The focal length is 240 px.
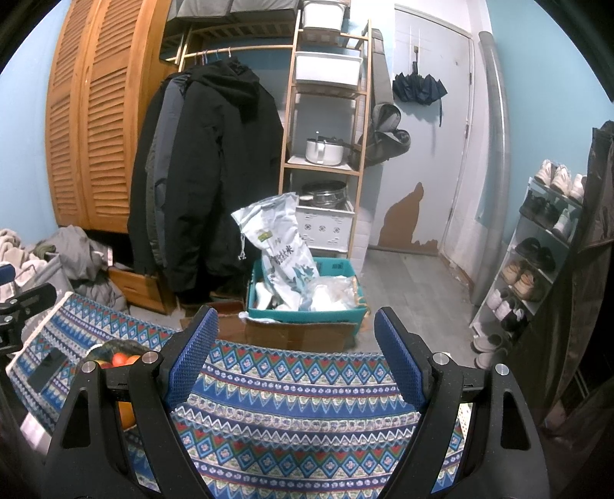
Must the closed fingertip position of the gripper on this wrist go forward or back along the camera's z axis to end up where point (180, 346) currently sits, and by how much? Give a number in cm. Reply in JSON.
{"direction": "back", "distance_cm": 5.2}

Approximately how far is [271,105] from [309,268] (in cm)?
71.1

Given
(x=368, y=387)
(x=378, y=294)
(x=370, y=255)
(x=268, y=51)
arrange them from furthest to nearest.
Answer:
1. (x=370, y=255)
2. (x=378, y=294)
3. (x=268, y=51)
4. (x=368, y=387)

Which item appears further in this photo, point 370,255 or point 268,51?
point 370,255

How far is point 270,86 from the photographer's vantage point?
935 mm

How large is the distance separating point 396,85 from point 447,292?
1.419 m

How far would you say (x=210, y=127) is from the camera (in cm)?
60.7

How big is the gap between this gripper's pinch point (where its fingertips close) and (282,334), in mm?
605

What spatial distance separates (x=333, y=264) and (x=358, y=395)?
53.3cm

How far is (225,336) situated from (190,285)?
10.26 inches

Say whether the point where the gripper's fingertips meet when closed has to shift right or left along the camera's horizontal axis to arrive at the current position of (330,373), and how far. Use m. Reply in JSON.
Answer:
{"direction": "right", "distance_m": 0.069}

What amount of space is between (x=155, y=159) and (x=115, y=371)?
2.358ft

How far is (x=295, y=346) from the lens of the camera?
2.353 feet

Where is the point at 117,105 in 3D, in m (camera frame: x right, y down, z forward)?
(-0.650, -0.515, 0.549)

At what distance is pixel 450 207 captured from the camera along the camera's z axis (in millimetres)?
1605

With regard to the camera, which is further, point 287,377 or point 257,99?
point 257,99

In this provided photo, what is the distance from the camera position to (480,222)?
1.338m

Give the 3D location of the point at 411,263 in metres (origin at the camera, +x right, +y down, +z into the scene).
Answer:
(0.870, 0.119, 1.659)

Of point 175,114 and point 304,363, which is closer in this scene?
point 304,363

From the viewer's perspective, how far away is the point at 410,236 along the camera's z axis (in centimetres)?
175.1

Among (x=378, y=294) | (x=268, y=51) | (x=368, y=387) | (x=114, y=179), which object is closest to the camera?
(x=368, y=387)

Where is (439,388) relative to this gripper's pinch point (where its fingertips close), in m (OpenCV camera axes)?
(0.043, 0.007, -0.075)

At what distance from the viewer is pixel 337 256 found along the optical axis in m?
0.927

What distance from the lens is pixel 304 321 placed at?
662 millimetres

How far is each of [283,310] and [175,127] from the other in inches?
25.67

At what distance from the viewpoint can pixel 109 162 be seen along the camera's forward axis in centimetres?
65.3

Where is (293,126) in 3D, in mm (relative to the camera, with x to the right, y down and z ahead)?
(-17, -559, 985)
